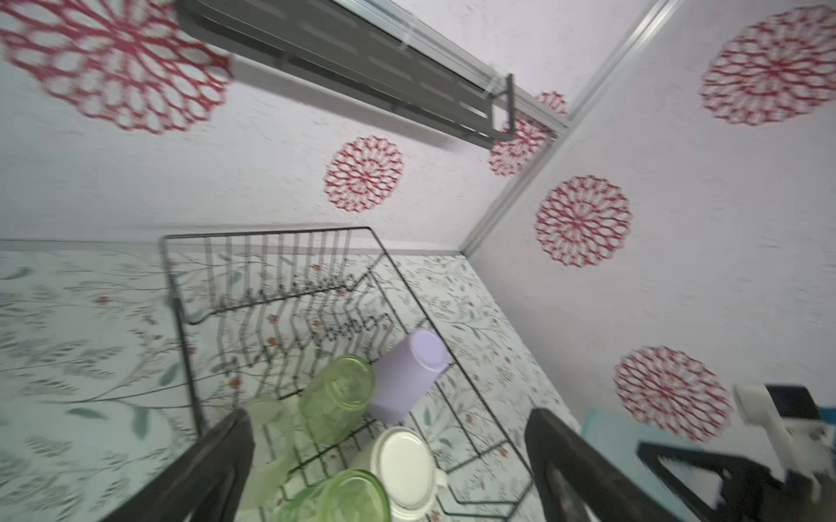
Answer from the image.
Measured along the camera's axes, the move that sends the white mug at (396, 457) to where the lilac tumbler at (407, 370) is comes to 0.01 meters to the right, 0.08 meters up and 0.04 meters forward.
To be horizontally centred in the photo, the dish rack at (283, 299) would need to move right.
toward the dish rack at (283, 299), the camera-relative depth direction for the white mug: farther
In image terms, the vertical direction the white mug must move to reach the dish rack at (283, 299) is up.
